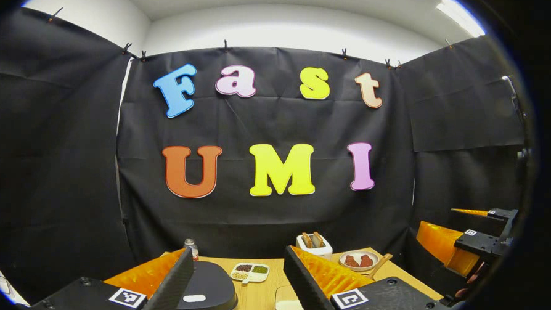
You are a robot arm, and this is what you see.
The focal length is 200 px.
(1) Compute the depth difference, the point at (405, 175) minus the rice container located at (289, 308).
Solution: 56.9 cm.
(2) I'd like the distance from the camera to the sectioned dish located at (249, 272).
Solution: Looks like 65.9 cm.
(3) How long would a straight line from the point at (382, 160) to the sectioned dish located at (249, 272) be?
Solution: It's about 94.3 cm.
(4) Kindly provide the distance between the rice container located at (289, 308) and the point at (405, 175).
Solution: I get 98.2 cm.
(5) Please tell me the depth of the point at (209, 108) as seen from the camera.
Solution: Close to 97.9 cm.
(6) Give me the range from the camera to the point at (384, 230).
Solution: Somewhere near 91.0 cm.
